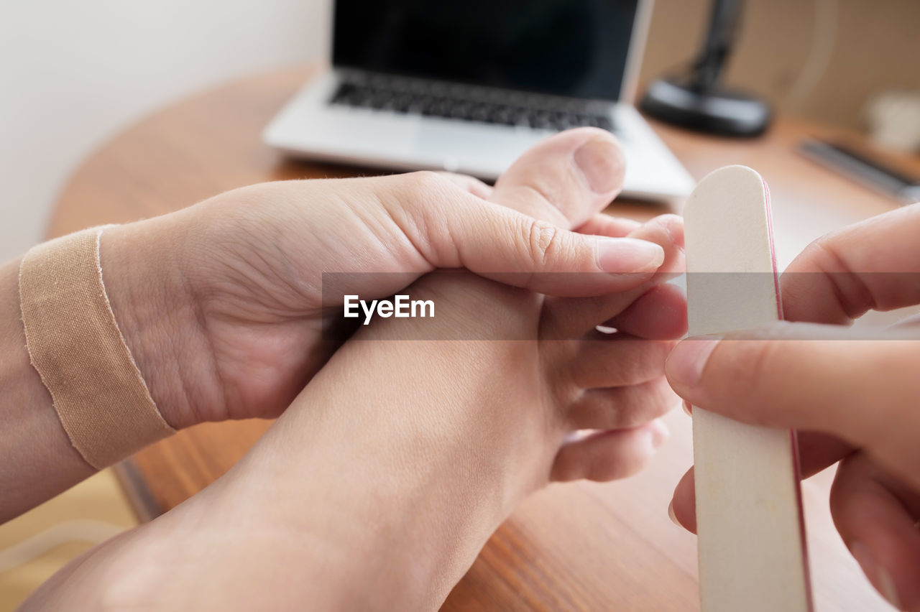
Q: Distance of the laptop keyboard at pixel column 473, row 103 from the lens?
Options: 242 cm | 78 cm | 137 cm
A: 78 cm
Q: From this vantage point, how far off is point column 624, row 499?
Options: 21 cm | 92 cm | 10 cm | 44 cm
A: 44 cm
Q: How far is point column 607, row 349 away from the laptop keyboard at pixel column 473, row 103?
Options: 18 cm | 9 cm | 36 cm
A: 36 cm
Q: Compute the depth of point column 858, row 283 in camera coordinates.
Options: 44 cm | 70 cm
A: 44 cm
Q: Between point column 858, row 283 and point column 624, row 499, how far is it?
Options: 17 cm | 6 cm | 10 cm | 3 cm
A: 17 cm
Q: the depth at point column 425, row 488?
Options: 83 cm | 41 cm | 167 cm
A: 41 cm
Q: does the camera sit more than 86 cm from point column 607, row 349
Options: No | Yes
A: No
